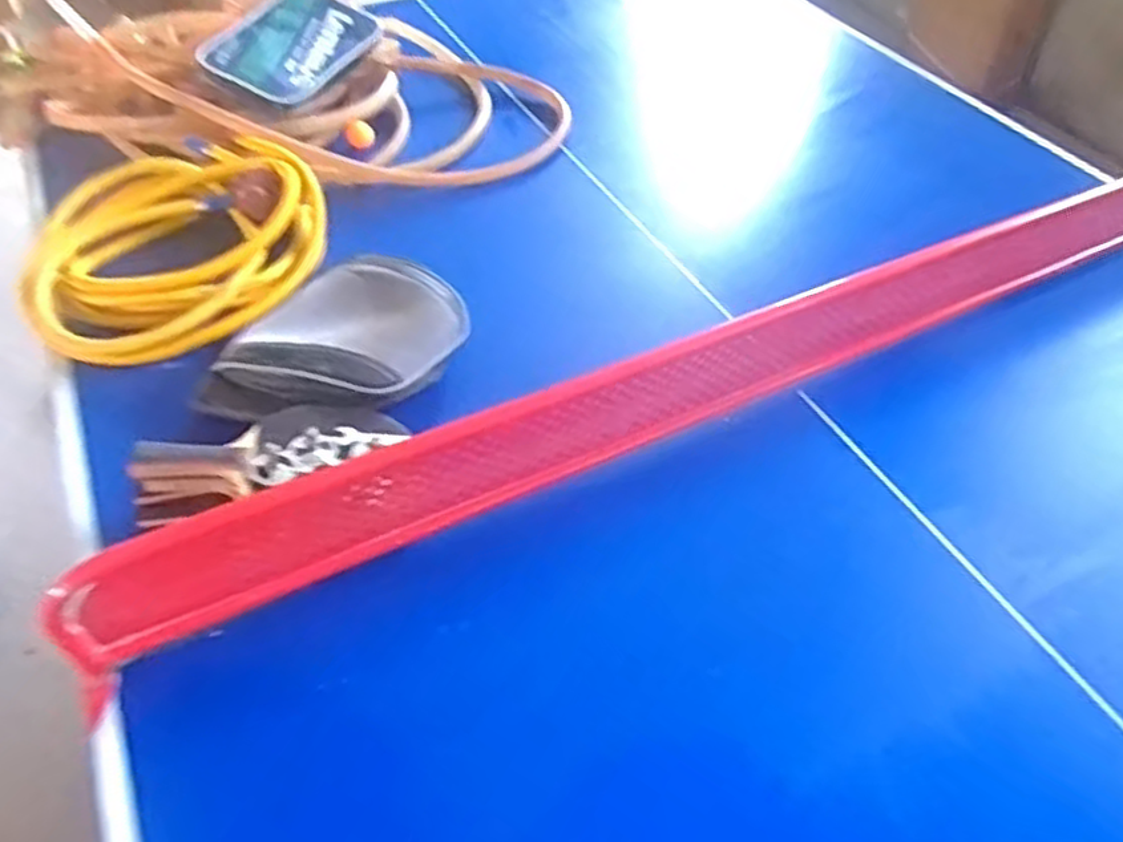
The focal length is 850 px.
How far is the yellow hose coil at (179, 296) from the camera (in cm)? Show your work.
Endpoints: (24, 311), (322, 188)
True size ≈ 42.2 cm
Size in pixels = √((322 - 24)² + (311 - 188)²) = 322 px
Distance = focal length × true size / size in pixels = 850 × 42.2 / 322 = 111.4 cm
